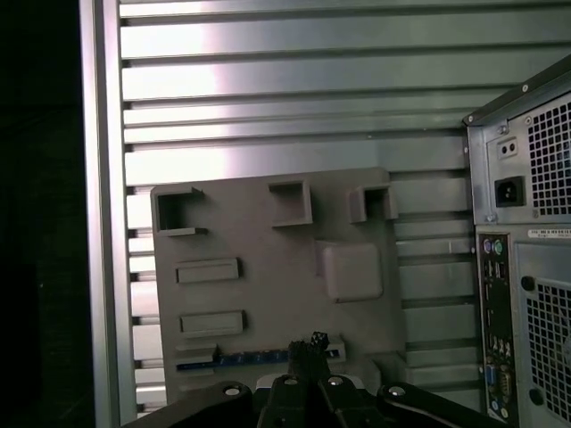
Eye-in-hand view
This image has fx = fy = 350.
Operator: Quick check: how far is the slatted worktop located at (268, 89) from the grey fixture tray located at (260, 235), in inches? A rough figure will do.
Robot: Around 5 in
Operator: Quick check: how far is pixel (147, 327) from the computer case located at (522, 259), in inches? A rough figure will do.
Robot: Around 12 in
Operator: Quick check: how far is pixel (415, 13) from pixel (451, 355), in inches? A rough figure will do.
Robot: Around 13 in
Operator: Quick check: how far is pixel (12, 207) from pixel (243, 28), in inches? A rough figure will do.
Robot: Around 46 in
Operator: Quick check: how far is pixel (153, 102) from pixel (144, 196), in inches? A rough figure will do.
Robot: Around 3 in
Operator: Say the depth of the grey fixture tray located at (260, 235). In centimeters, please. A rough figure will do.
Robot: Around 32 cm
